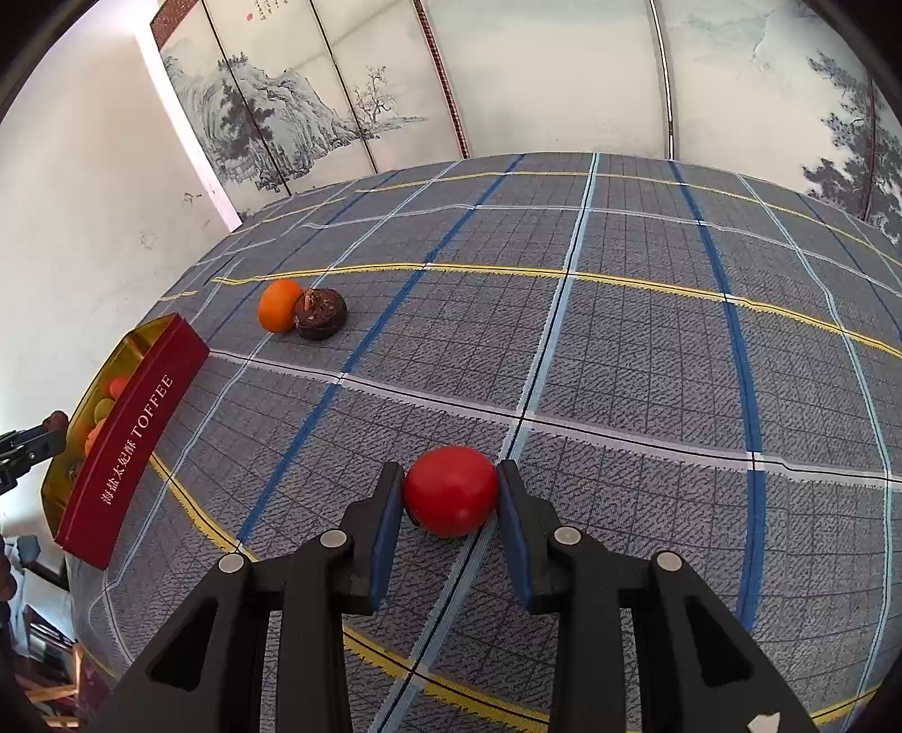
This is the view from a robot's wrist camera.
Operator: I'm wondering whether the red fruit seen at (452, 484) is less wide than 0.01 m. (Y/N)
Robot: N
Operator: how far away is the red fruit seen at (452, 484) from the camera in this shot
A rough figure will do.
Robot: 0.10 m
Operator: Find the depth of the orange seen at (280, 296). A rough figure will do.
Robot: 0.22 m
